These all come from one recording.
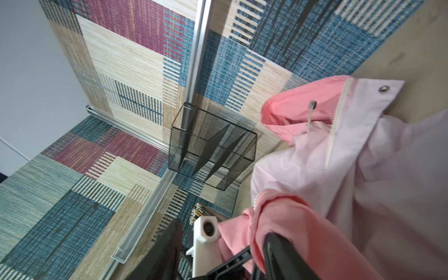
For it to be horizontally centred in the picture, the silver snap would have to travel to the left.
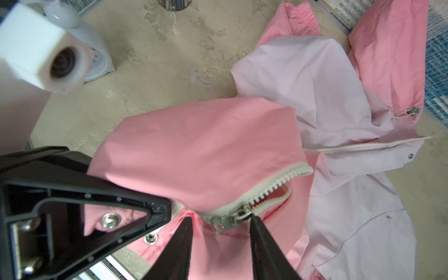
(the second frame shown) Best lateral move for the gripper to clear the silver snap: right.
